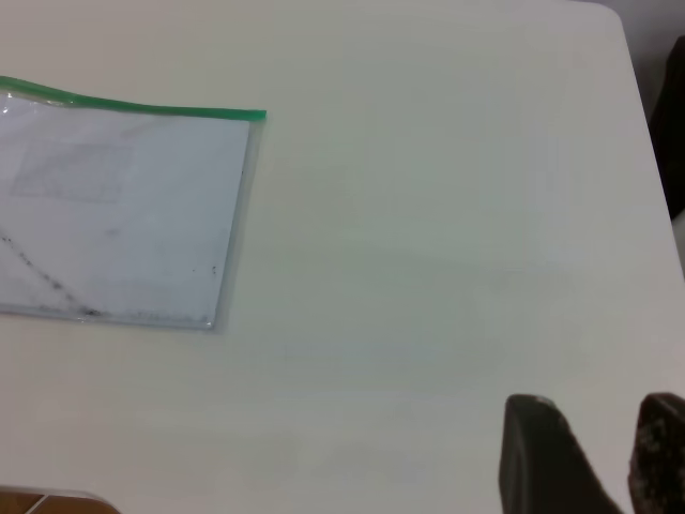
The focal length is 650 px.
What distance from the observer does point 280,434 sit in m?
0.47

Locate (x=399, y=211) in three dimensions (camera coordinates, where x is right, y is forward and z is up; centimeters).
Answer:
(5.6, 57.8, 4.5)

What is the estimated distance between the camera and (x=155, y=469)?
1.489ft

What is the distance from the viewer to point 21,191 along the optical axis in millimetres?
573

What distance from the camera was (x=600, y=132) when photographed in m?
0.64

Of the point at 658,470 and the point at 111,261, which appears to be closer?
the point at 658,470

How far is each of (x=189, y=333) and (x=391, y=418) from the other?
0.17m

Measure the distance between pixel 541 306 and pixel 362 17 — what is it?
0.38 m

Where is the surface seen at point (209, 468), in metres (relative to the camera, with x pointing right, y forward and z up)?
(-0.089, 0.456, -0.143)

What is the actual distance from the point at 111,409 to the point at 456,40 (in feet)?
1.65

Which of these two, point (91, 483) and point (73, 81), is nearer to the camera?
point (91, 483)

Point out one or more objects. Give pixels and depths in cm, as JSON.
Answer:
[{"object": "zipper", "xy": [139, 107], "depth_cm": 63.1}, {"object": "bag", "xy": [118, 213], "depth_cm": 56.5}]

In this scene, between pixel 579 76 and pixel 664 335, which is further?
pixel 579 76

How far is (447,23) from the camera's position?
713mm

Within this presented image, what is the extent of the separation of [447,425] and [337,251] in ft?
0.56

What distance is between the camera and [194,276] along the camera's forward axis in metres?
0.54

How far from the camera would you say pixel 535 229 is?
57.3 centimetres

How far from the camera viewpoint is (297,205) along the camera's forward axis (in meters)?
0.58
